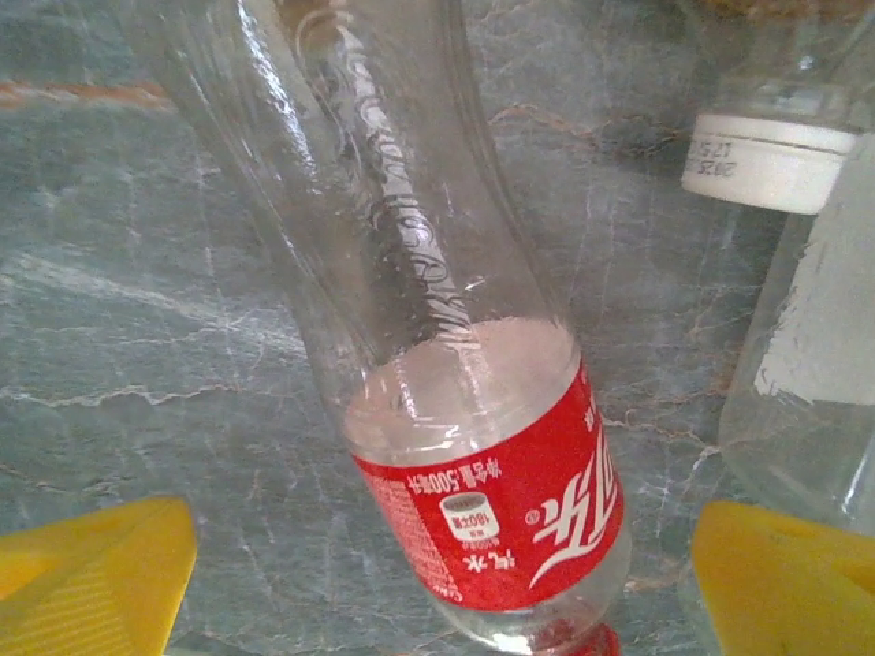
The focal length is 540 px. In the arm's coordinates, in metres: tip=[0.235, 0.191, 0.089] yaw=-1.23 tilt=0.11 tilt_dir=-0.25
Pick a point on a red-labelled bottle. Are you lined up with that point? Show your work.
Red-labelled bottle: pixel (480, 451)
Going straight down, the gripper lands at: (440, 473)
Error right in the picture ≈ 0.008 m
Error up in the picture ≈ 0.005 m
Picture right, in the arm's axes = (cos(yaw), sin(yaw)) = (cos(-1.23), sin(-1.23)) = (0.334, -0.942)
Picture up, in the arm's axes = (-sin(yaw), cos(yaw)) = (0.942, 0.334)
Move = error right × picture right + error up × picture up = 0.008 × (0.334, -0.942) + 0.005 × (0.942, 0.334) = (0.007, -0.006) m
Target = tip + move = (0.235, 0.191) + (0.007, -0.006) = (0.242, 0.185) m
Distance to move = √(0.007² + (-0.006)²) = 0.009 m
Lined up (within 0.02 m)? 0.009 < 0.02, so yes
